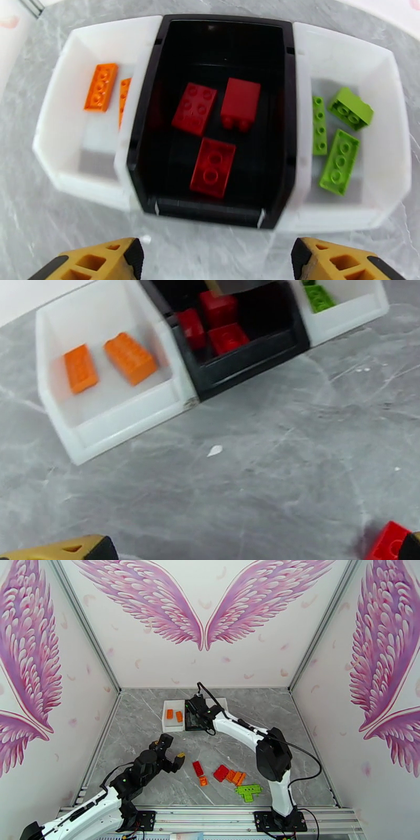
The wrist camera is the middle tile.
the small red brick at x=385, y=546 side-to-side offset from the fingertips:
right: 8.6 centimetres
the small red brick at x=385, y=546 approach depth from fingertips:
6.8 centimetres
